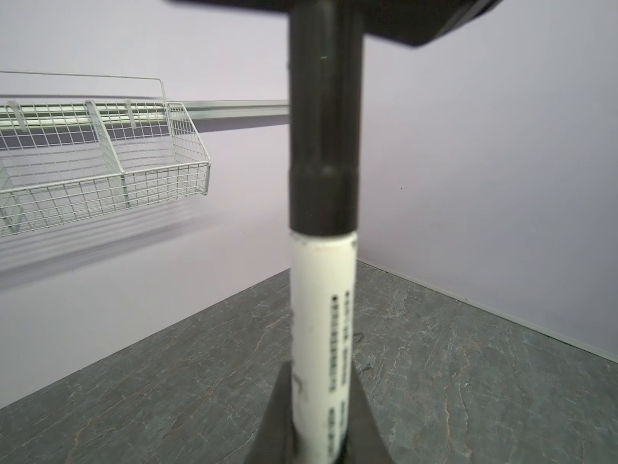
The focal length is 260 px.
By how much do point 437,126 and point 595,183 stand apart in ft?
0.89

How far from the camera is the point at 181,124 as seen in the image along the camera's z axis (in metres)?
0.43

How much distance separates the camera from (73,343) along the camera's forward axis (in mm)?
449

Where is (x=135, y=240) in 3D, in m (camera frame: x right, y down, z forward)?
(-0.320, 0.014, 0.484)

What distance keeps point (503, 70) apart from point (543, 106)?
8.8cm

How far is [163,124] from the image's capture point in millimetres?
451

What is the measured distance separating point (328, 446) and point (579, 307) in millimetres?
617

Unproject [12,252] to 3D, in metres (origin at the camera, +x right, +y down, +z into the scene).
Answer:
(-0.435, 0.028, 0.389)

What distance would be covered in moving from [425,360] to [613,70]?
0.48 m

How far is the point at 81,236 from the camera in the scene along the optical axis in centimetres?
43.6

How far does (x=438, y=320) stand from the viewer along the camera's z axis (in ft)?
1.62

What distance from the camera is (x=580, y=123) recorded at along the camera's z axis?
0.40m

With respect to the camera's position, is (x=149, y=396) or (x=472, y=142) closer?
(x=149, y=396)

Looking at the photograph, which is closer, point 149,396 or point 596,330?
point 149,396

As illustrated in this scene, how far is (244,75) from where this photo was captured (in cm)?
53.5

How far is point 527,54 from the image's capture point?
0.42 metres

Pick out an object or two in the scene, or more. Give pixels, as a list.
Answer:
- white pen [321,321]
- black pen cap [323,140]

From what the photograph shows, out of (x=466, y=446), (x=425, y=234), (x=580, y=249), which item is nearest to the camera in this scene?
(x=466, y=446)
